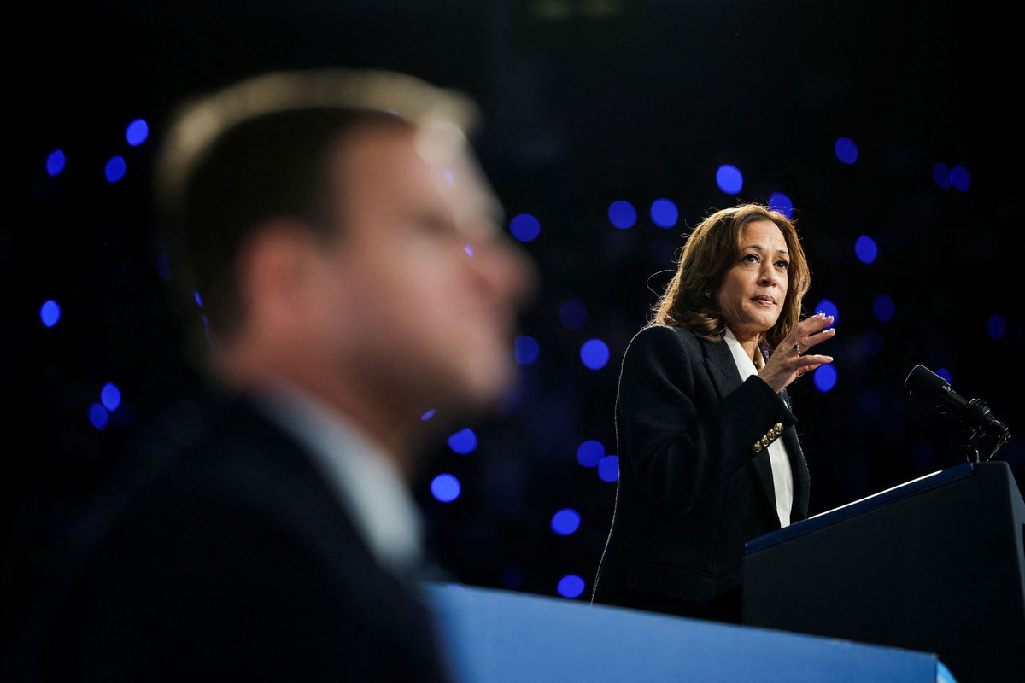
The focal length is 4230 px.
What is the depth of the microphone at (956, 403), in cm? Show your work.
Opposite edges: (907, 374), (1009, 436)
Physical size across the line of sight ≈ 18.8 cm
Size in the image = √((1009 − 907)² + (436 − 374)²) = 119 px
Distance = focal length × physical size ÷ size in the image = 4230 × 18.8 ÷ 119 = 668.3 cm
